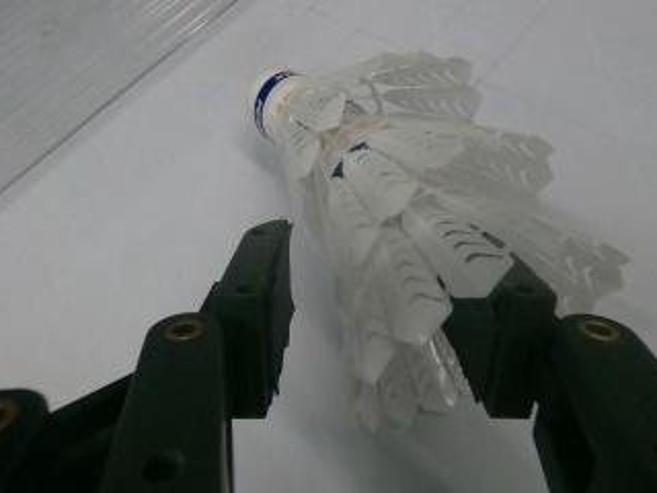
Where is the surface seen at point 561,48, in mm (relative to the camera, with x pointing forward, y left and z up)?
(171, -90, 77)

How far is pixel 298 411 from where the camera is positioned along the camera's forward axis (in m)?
0.13

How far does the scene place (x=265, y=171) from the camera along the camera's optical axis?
0.550 ft

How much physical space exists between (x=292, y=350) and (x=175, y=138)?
4.11 inches

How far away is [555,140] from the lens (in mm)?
152

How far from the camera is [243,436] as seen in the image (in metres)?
0.12

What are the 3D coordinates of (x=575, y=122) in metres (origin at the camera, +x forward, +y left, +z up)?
(0.154, -0.086, 0.043)

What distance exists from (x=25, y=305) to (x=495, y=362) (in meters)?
0.16

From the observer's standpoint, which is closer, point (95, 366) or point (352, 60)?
point (95, 366)

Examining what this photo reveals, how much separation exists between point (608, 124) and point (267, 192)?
12.1 centimetres

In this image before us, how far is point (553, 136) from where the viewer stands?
153mm

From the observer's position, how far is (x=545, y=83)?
16.5cm

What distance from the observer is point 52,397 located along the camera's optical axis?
0.461 feet

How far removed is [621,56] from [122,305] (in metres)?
0.20

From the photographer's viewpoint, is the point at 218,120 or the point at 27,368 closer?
the point at 27,368

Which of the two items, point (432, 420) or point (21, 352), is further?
point (21, 352)

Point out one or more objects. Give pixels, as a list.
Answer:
- white feathered shuttlecock (399,206)

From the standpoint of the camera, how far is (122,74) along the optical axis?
0.21 m
